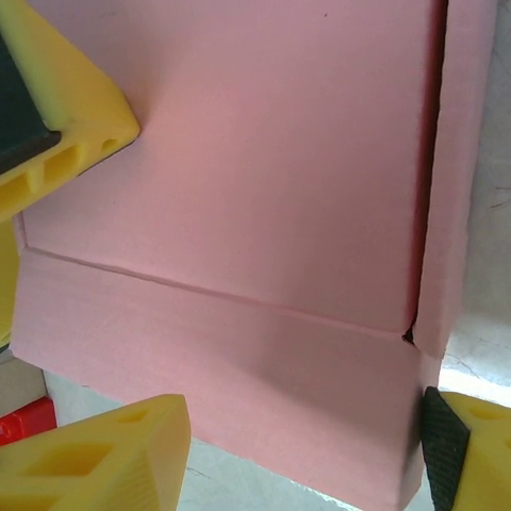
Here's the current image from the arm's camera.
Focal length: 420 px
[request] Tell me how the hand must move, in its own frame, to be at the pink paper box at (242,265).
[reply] 1.5 centimetres left, 2.7 centimetres up, 2.1 centimetres forward.
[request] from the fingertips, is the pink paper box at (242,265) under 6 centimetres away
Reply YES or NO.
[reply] YES.
